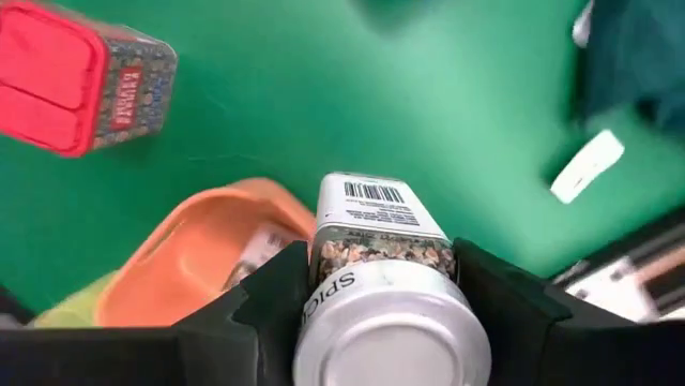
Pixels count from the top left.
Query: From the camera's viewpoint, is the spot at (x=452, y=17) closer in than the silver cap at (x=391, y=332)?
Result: No.
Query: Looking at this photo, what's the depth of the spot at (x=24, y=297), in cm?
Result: 30.0 cm.
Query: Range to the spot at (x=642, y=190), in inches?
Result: 10.6 in.
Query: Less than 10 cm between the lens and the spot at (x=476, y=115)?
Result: No.
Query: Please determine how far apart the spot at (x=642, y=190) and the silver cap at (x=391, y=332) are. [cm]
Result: 29.9 cm.
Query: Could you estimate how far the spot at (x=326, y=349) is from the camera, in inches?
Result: 2.8 in.
